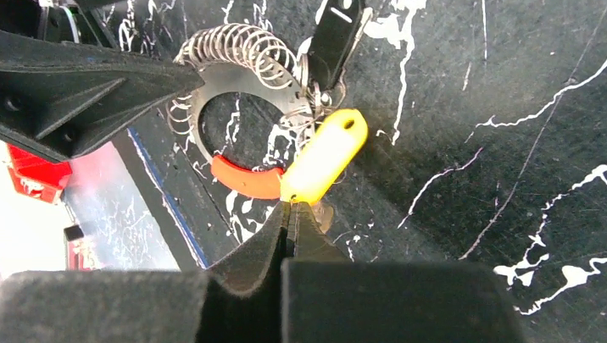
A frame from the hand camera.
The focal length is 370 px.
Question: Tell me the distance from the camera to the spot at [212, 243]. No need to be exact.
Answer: About 12 inches.

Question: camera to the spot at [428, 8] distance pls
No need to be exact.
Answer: About 5 inches.

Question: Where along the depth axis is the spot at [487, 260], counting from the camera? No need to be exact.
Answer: About 6 inches.

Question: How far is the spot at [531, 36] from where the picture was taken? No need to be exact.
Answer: About 4 inches.

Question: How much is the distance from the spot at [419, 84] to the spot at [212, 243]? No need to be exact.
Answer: About 9 inches.

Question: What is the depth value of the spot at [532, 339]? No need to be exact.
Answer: About 5 inches.

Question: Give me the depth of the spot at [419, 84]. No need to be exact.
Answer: About 6 inches.

